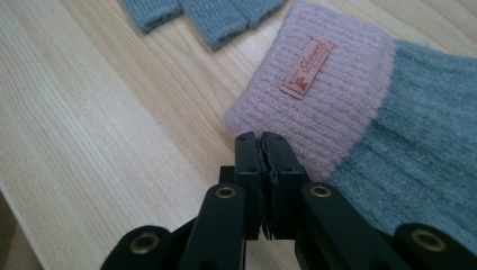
object width the small label (metres) = 0.012
the small label camera range (metres) = 0.127
